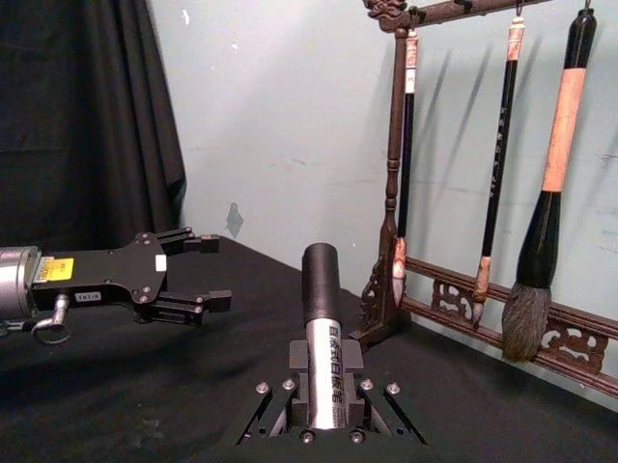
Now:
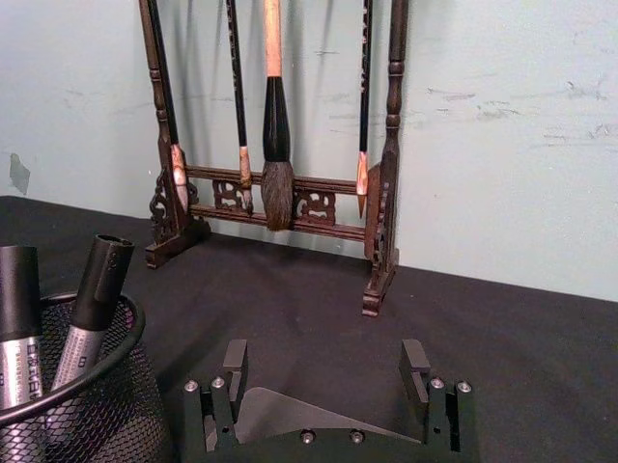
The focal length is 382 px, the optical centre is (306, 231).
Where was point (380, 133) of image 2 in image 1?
out of view
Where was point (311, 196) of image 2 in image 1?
[569, 330]
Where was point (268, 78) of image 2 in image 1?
[543, 192]
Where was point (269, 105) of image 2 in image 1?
[538, 223]
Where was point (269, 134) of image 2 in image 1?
[529, 254]
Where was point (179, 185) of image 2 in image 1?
[396, 278]
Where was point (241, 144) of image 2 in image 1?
[485, 254]
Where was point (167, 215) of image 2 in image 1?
[376, 304]
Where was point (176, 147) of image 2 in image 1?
[402, 240]
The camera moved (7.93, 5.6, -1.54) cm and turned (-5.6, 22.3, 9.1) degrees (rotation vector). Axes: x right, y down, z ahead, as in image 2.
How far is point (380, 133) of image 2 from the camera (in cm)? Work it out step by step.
In image 1: out of view, so can't triangulate
Depth by eye ≈ 37.1 cm
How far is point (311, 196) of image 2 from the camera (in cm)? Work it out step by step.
In image 1: (569, 330)
Lens distortion: small
With the camera's turn undone = (569, 330) rotated by (5.6, -22.3, -9.1) degrees = (394, 254)
Disparity in x = 394 - 311 = 83 px
Pixels from centre = 394 - 306 = 88 px
Depth = (focal length · move right - pixels from centre · move ahead) / disparity = (382 · 7.93 - 88 · (-1.54)) / 83 = (3029.26 - (-135.52)) / 83 = 3164.78 / 83 = 38.1 cm
